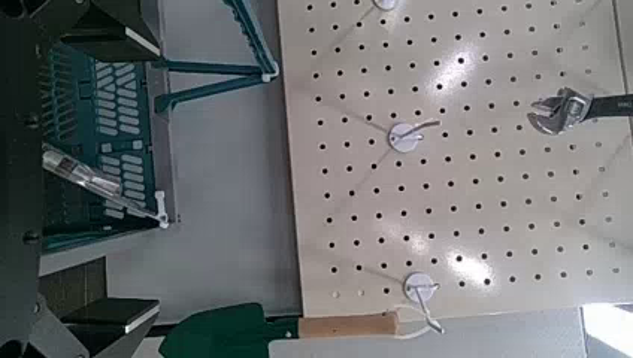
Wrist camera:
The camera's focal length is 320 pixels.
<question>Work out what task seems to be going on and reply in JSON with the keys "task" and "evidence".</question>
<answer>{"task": "probably hanging tools on a pegboard or taking them off it", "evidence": "a trowel hangs by its cord from a hook on the board, another hook is empty, and gripper parts are visible at the left edge"}</answer>
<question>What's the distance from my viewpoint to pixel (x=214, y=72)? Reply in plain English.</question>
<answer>I'd estimate 318mm.</answer>
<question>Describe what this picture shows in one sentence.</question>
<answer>A wrist or gripper camera view shows a pale pegboard with white hooks, a trowel hanging from one of them by a cord, an adjustable wrench at the right, and a green plastic basket at the left.</answer>
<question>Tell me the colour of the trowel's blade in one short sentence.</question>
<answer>The trowel's blade is dark green.</answer>
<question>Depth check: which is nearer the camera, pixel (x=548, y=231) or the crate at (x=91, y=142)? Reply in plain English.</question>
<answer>The crate at (x=91, y=142) sits closer.</answer>
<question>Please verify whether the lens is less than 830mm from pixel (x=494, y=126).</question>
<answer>Yes</answer>
